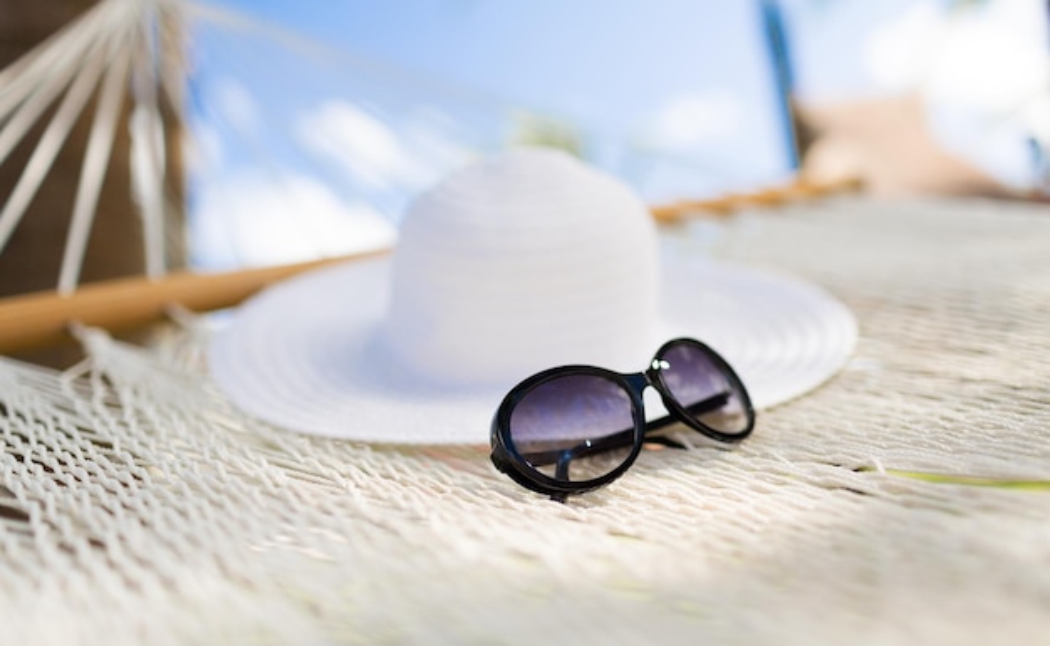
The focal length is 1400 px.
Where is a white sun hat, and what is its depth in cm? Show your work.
Pixel: (510, 309)
Opposite edges: (213, 344), (827, 294)
Size in the image = sqrt((827 - 213)^2 + (344 - 294)^2) = 616 px
Real size ≈ 37.5 cm
Distance from the camera = focal length * real size / size in the image = 1400 * 37.5 / 616 = 85.2 cm
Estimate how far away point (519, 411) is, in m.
0.724
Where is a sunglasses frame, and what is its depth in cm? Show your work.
Pixel: (638, 415)
Opposite edges: (493, 455), (742, 381)
Size in the image = sqrt((742 - 493)^2 + (455 - 381)^2) = 260 px
Real size ≈ 13.2 cm
Distance from the camera = focal length * real size / size in the image = 1400 * 13.2 / 260 = 71.1 cm
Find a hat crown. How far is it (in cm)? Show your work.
Pixel: (524, 270)
Opposite edges: (393, 301), (654, 244)
Size in the image = sqrt((654 - 393)^2 + (301 - 244)^2) = 267 px
Real size ≈ 16.0 cm
Distance from the camera = focal length * real size / size in the image = 1400 * 16.0 / 267 = 83.9 cm
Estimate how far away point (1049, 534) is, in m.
0.590
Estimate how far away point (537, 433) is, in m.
0.721
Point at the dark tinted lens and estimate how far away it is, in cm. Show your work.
Pixel: (574, 427)
Opposite edges: (510, 433), (633, 420)
Size in the image = sqrt((633 - 510)^2 + (433 - 420)^2) = 124 px
Real size ≈ 6.4 cm
Distance from the camera = focal length * real size / size in the image = 1400 * 6.4 / 124 = 72.3 cm
